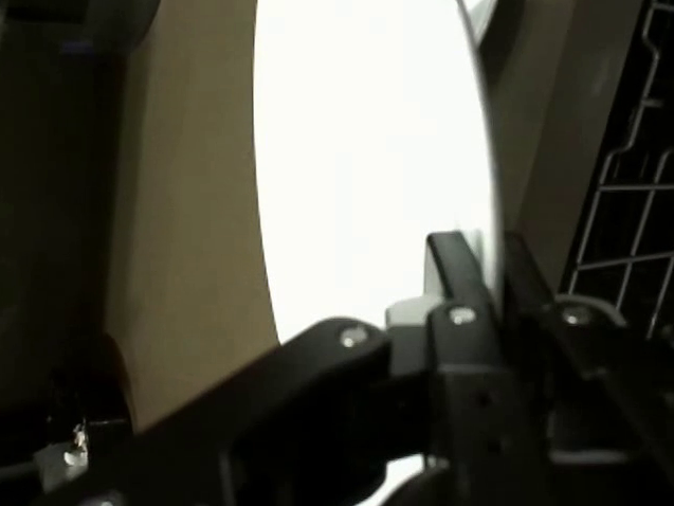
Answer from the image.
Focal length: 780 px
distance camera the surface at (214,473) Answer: 0.093 metres.
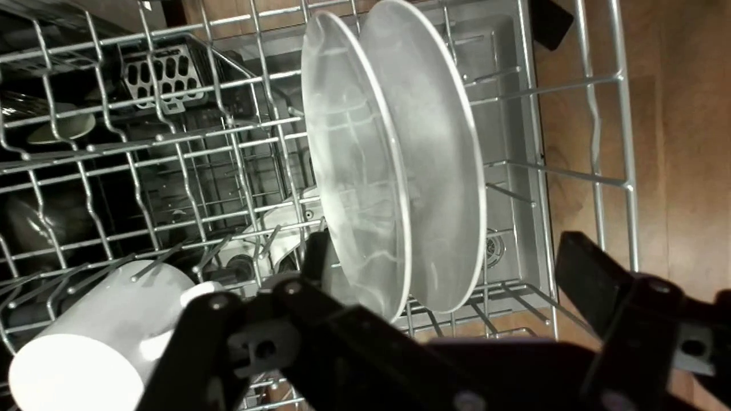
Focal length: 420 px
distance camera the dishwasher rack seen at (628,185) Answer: 0.231 metres.
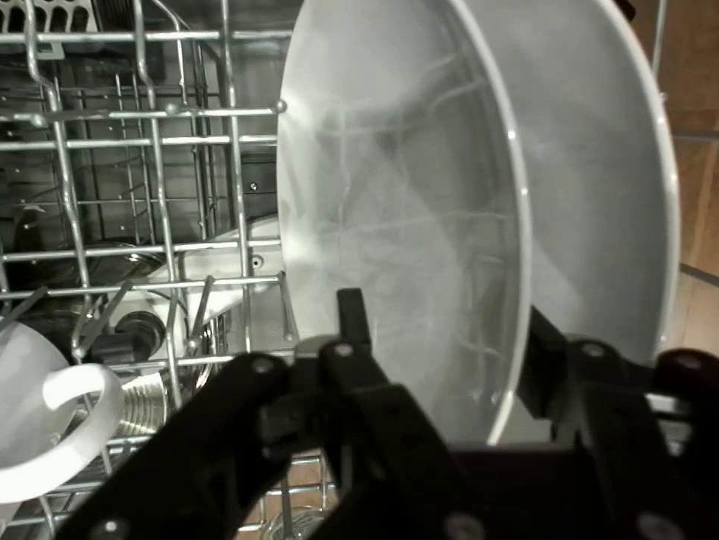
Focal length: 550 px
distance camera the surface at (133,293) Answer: 0.314 metres.
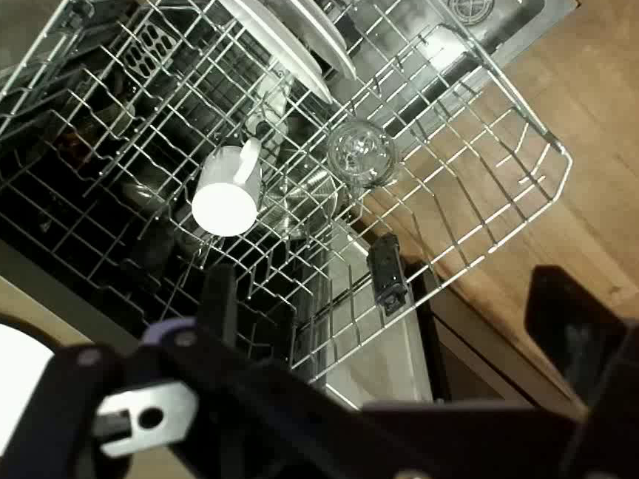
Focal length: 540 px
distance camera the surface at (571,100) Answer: 1.301 metres.
